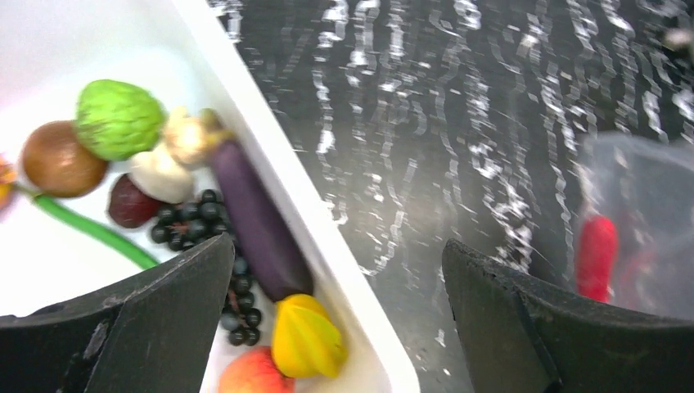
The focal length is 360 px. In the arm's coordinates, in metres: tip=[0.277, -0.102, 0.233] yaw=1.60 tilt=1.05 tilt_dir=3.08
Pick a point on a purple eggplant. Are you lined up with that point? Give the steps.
Purple eggplant: pixel (273, 255)
Where the gripper would land if it went straight down: (320, 249)
Error right in the picture ~ -0.033 m
Error up in the picture ~ -0.003 m
Picture right, in the arm's axes = (cos(yaw), sin(yaw)) = (cos(1.60), sin(1.60)) = (-0.029, 1.000)
Picture up, in the arm's axes = (-sin(yaw), cos(yaw)) = (-1.000, -0.029)
Move = error right * picture right + error up * picture up = -0.033 * (-0.029, 1.000) + (-0.003) * (-1.000, -0.029) = (0.004, -0.033) m
New position = tip + move = (0.277, -0.102) + (0.004, -0.033) = (0.281, -0.135) m
Distance to move = sqrt(0.004**2 + (-0.033)**2) = 0.033 m
Lined up (within 0.02 m)? 0.033 >= 0.02, so no
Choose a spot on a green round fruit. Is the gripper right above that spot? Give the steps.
Green round fruit: pixel (121, 116)
Where the gripper would land if it went straight down: (320, 249)
Error right in the picture ~ -0.164 m
Error up in the picture ~ 0.112 m
Picture right, in the arm's axes = (cos(yaw), sin(yaw)) = (cos(1.60), sin(1.60)) = (-0.029, 1.000)
Picture up, in the arm's axes = (-sin(yaw), cos(yaw)) = (-1.000, -0.029)
Move = error right * picture right + error up * picture up = -0.164 * (-0.029, 1.000) + 0.112 * (-1.000, -0.029) = (-0.107, -0.167) m
New position = tip + move = (0.277, -0.102) + (-0.107, -0.167) = (0.170, -0.269) m
Distance to move = sqrt((-0.107)**2 + (-0.167)**2) = 0.198 m
Lined up (within 0.02 m)? 0.198 >= 0.02, so no
